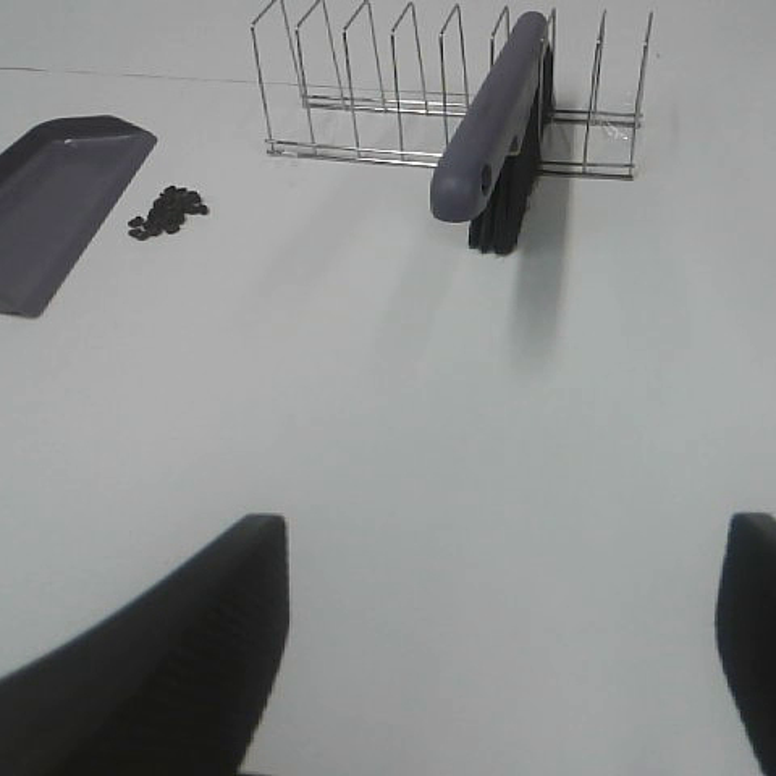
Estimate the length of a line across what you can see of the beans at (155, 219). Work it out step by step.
Actual span ≈ 6.0 cm
Endpoints: (130, 235), (198, 194)
Span in the image = √((198 - 130)² + (235 - 194)²) = 79 px
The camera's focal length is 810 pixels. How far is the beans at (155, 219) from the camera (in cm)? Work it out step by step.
Depth = focal length × actual span / span in the image = 810 × 6.0 / 79 = 61.5 cm
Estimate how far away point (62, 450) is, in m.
0.453
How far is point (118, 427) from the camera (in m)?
0.465
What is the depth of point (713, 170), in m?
0.641
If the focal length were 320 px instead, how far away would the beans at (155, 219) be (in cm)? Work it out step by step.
Depth = focal length × actual span / span in the image = 320 × 6.0 / 79 = 24.3 cm
